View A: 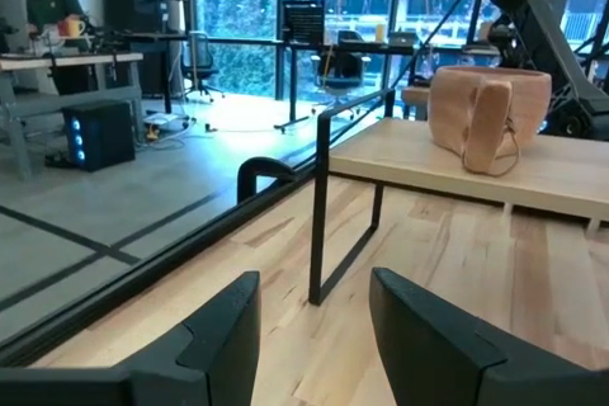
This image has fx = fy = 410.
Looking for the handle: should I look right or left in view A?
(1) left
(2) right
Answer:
2
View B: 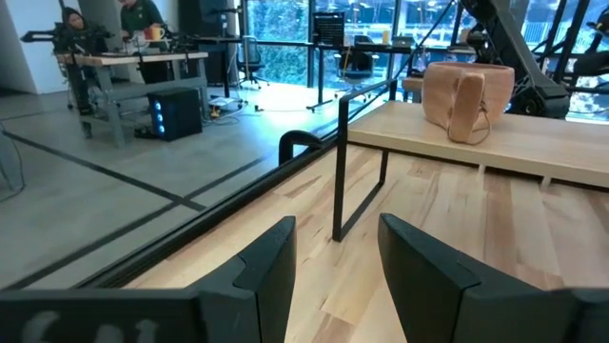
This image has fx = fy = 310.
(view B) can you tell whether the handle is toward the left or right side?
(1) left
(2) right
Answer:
2
